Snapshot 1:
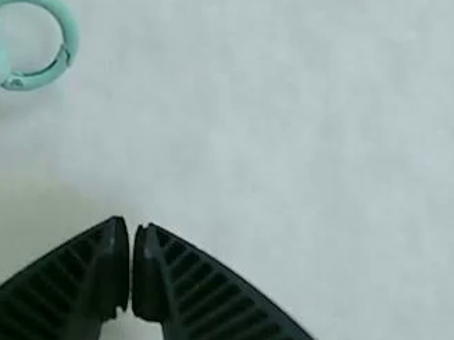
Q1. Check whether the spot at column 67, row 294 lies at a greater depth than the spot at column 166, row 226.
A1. no

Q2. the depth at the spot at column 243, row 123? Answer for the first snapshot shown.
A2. ~145 mm

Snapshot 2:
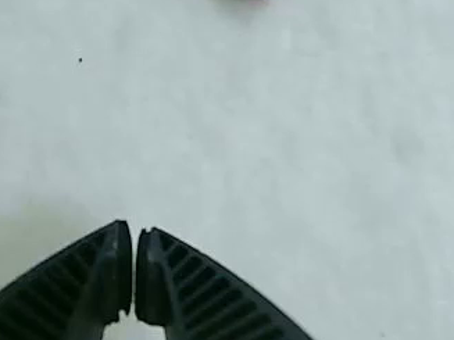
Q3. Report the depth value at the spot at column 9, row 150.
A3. ~155 mm

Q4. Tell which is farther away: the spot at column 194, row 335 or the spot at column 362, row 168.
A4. the spot at column 362, row 168

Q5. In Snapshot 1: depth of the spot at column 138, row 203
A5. ~141 mm

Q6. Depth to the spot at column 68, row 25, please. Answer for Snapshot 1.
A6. ~136 mm

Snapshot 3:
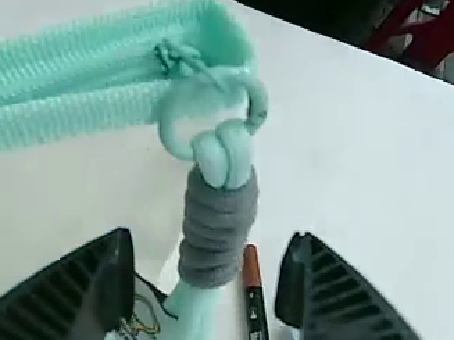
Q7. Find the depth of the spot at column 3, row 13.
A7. ~387 mm

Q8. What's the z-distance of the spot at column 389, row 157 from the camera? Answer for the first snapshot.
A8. ~148 mm

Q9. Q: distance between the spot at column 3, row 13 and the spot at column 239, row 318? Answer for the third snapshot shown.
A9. ~239 mm

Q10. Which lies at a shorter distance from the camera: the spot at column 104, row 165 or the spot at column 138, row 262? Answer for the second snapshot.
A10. the spot at column 138, row 262

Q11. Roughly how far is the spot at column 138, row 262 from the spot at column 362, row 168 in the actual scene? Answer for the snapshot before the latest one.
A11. ~68 mm

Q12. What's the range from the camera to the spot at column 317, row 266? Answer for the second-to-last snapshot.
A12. ~158 mm

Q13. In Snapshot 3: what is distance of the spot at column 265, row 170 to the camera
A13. ~379 mm

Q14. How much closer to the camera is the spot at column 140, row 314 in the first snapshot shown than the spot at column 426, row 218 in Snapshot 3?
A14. 265 mm

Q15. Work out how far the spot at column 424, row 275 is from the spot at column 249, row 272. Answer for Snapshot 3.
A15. ~104 mm

